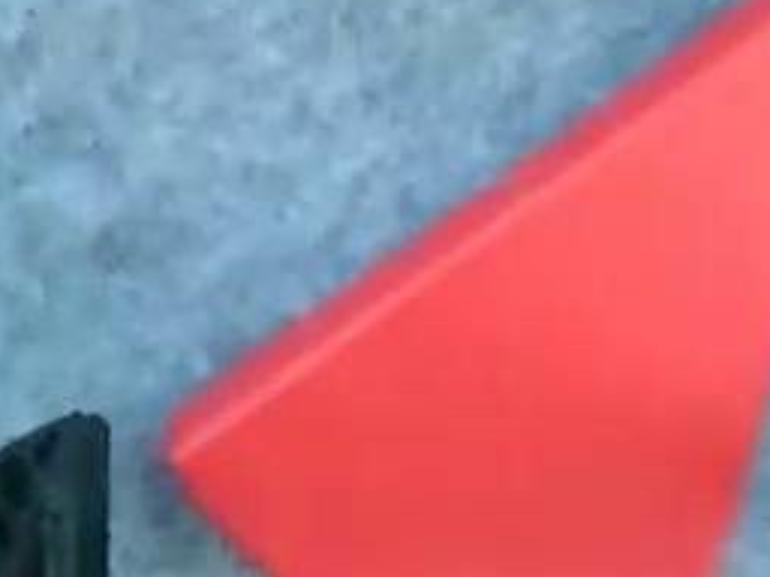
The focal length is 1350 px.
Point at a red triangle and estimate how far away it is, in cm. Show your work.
Pixel: (551, 413)
Opposite edges: (308, 314), (757, 439)
Apparent size = √((757 - 308)² + (439 - 314)²) = 466 px
Real size ≈ 3.8 cm
Depth = focal length × real size / apparent size = 1350 × 3.8 / 466 = 11.0 cm
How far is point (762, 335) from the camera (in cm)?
10.8
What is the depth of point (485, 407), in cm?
11.1
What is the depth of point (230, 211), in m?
0.116
